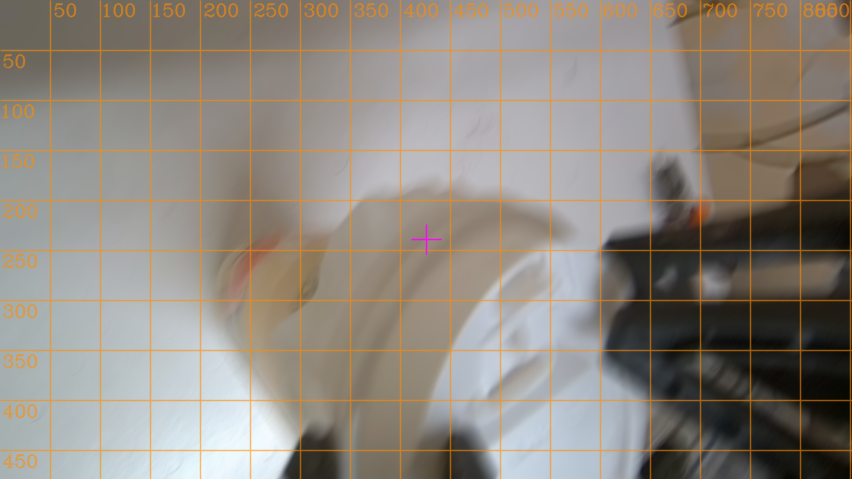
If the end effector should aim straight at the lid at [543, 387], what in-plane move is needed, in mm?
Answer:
34 to the right / 2 up
